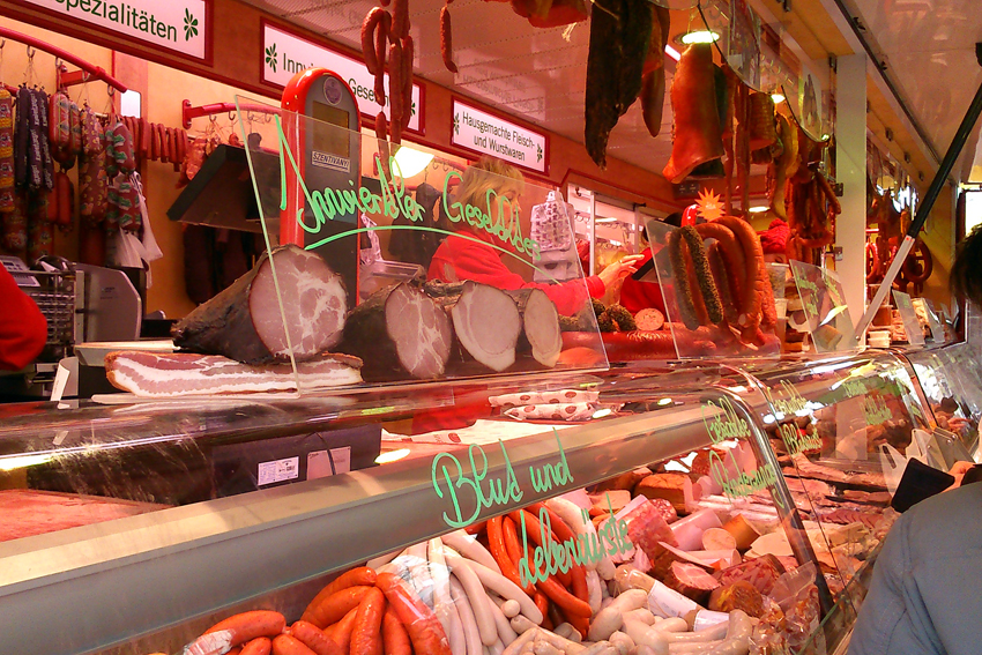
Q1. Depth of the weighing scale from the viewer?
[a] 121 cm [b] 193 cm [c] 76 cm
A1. a

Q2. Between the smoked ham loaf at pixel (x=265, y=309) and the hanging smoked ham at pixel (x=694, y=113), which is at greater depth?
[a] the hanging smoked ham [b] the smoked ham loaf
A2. a

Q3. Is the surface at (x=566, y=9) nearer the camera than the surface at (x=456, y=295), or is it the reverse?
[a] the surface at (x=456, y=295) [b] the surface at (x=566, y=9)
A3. a

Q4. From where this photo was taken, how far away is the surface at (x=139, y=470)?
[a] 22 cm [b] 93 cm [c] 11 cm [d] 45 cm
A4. b

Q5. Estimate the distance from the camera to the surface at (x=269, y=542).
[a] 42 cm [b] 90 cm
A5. b

